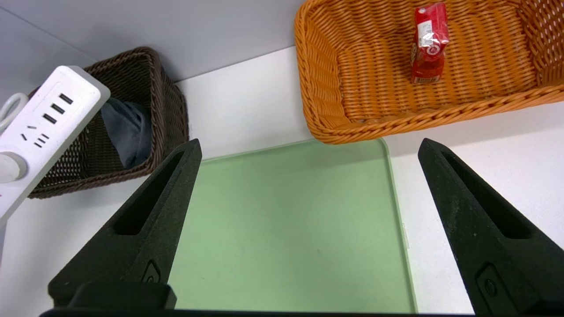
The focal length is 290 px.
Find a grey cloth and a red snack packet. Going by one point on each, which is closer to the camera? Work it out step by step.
Grey cloth: pixel (126, 118), depth ≈ 46.6 cm
Red snack packet: pixel (432, 31), depth ≈ 28.6 cm
Comparison: 28.6 < 46.6
Closer: red snack packet
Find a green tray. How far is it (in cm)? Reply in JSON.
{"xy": [291, 245], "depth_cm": 39.6}
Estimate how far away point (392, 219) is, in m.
0.358
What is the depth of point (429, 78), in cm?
34.9
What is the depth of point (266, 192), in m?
0.424
